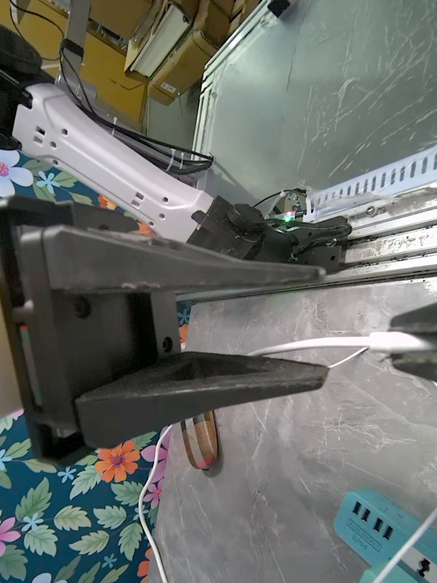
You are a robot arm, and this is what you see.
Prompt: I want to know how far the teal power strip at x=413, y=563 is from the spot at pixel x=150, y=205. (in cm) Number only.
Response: 41.5

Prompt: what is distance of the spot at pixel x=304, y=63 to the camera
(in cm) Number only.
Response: 59.7

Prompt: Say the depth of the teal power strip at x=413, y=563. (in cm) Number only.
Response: 23.6

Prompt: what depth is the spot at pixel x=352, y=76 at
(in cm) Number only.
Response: 49.5

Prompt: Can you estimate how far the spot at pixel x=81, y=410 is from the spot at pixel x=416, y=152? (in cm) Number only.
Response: 41.9

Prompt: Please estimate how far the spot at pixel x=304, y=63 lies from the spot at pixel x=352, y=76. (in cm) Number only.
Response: 13.5

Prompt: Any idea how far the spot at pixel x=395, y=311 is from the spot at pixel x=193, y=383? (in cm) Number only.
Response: 29.9

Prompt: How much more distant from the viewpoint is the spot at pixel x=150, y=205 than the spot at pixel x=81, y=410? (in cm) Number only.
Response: 27.0

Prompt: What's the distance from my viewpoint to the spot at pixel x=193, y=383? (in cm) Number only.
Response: 11.5

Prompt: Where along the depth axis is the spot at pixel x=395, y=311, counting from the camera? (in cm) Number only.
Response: 34.6

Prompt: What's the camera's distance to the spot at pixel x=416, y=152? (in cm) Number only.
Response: 38.1

